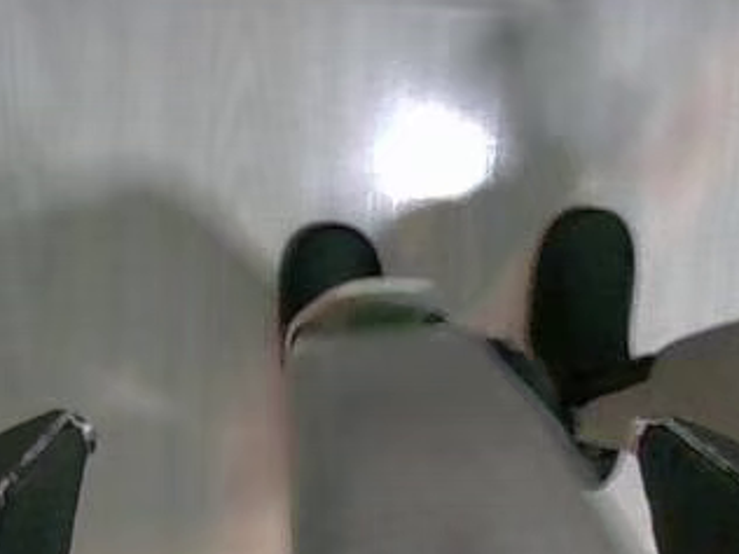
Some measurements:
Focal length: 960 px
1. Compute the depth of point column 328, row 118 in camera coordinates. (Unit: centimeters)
The camera is 60.8 cm from point column 328, row 118.
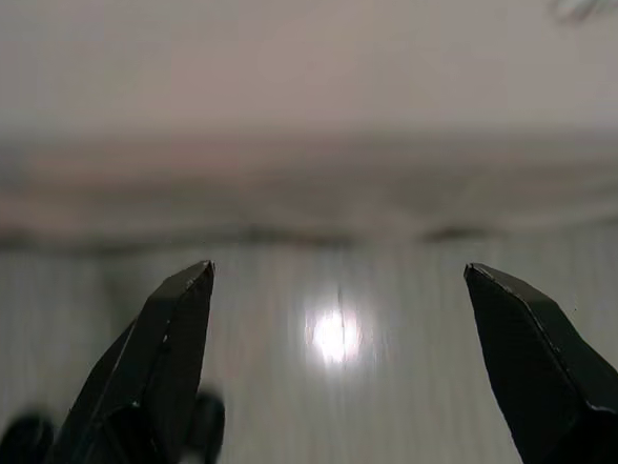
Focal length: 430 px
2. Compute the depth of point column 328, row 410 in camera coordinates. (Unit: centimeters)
The camera is 64.8 cm from point column 328, row 410.
